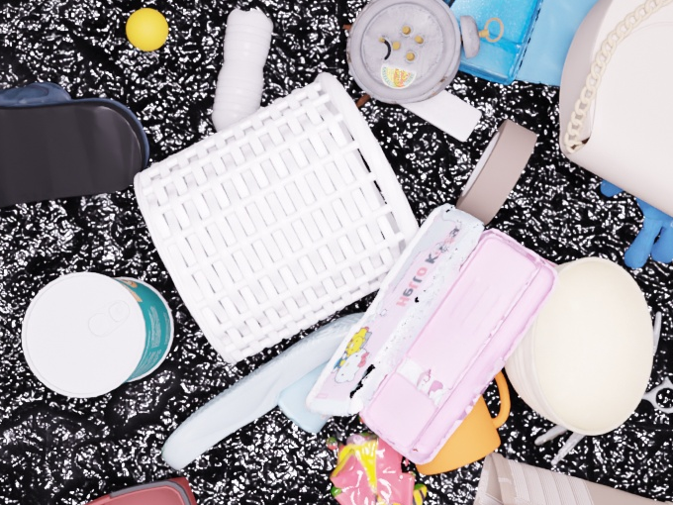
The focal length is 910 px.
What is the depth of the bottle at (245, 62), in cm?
86.2
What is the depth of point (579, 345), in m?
0.764
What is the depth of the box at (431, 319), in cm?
72.1
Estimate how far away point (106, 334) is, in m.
0.747
